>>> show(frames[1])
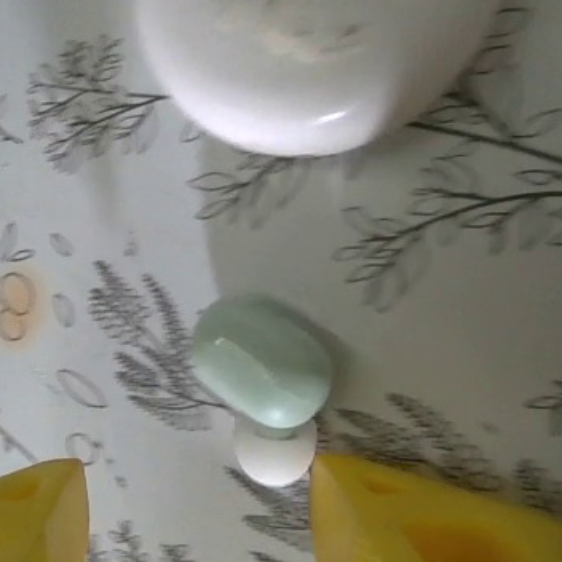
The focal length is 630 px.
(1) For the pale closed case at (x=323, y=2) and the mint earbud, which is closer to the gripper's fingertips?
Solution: mint earbud
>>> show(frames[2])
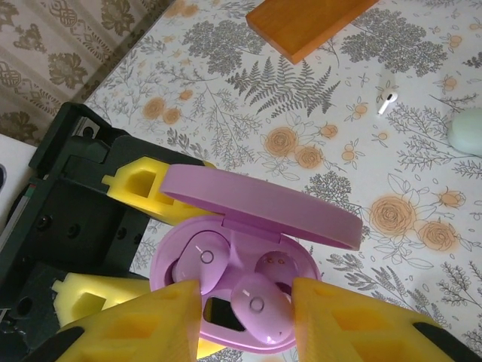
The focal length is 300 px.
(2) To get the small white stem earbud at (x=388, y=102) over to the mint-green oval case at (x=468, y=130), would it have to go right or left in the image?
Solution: right
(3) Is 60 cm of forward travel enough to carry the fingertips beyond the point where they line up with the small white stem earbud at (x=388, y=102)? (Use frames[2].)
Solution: yes
